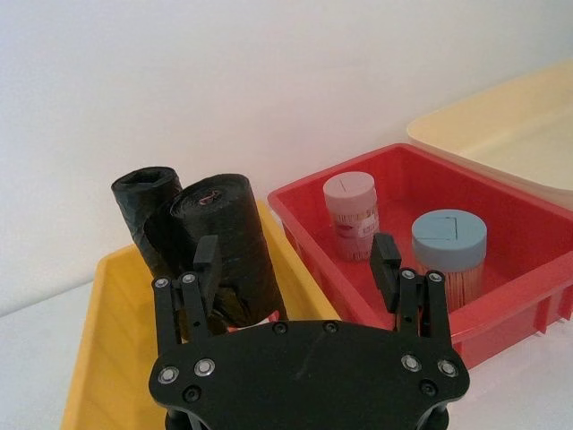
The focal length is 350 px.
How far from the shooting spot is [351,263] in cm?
39.3

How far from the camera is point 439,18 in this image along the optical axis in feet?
1.58

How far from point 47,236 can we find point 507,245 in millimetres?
495

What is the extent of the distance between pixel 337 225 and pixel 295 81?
0.19m

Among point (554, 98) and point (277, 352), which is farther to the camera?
point (554, 98)

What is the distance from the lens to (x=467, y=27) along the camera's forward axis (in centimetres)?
50.1

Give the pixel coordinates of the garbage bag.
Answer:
(224, 243)

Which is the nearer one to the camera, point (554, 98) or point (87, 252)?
point (87, 252)

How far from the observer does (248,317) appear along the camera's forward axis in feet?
0.76

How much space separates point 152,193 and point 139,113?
0.551ft

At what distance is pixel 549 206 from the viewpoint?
27.4 centimetres

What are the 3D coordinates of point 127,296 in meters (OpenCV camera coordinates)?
(-0.179, 0.091, 0.397)

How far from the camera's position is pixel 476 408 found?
0.780 feet

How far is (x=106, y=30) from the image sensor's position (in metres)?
0.34

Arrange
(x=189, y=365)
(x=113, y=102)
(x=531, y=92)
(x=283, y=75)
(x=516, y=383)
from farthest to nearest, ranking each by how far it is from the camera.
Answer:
(x=531, y=92)
(x=283, y=75)
(x=113, y=102)
(x=516, y=383)
(x=189, y=365)

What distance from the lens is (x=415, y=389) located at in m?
0.10

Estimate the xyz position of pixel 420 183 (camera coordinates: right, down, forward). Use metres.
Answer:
(0.167, -0.041, 0.436)

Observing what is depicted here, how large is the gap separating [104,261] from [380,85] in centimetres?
42.1
